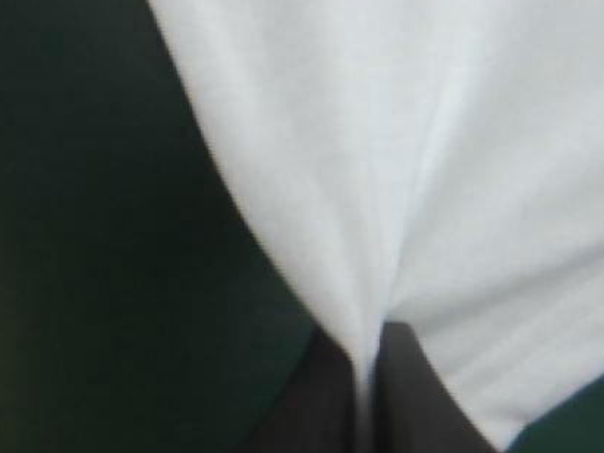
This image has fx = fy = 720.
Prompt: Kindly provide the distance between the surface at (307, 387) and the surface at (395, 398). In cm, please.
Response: 1.1 cm

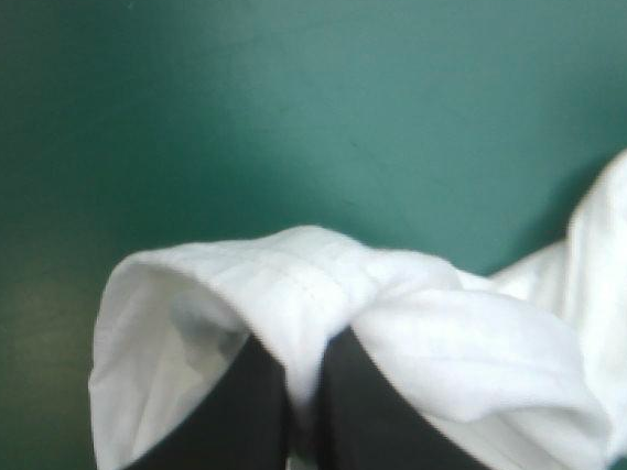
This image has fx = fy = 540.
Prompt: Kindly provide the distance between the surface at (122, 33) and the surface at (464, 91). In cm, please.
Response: 13.9 cm

